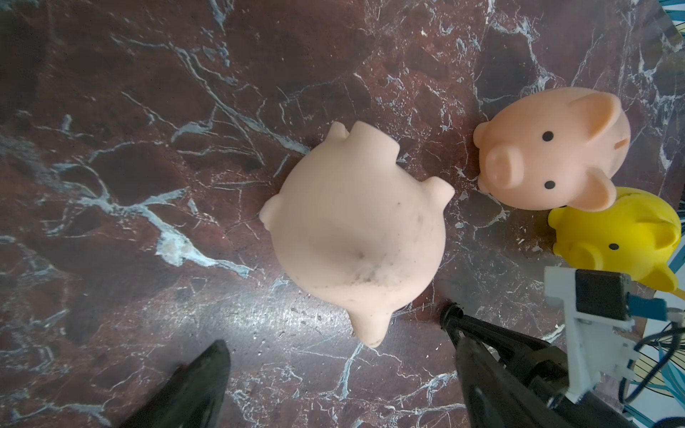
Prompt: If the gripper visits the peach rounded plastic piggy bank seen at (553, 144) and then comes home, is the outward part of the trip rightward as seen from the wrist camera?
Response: yes

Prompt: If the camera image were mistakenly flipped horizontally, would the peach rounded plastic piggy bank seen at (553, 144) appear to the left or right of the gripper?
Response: left

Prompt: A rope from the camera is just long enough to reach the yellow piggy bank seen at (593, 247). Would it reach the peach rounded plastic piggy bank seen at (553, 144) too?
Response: yes

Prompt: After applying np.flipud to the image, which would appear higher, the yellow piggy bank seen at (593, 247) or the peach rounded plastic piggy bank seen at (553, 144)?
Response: the yellow piggy bank

